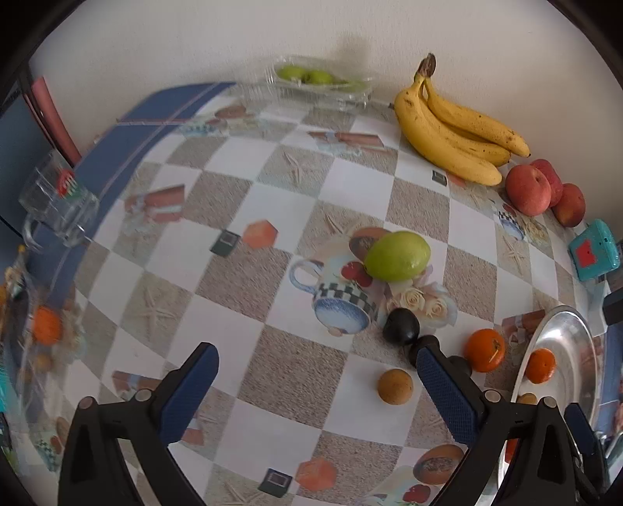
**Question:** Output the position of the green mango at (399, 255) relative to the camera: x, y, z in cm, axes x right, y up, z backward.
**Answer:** (6.0, 1.3, -16.5)

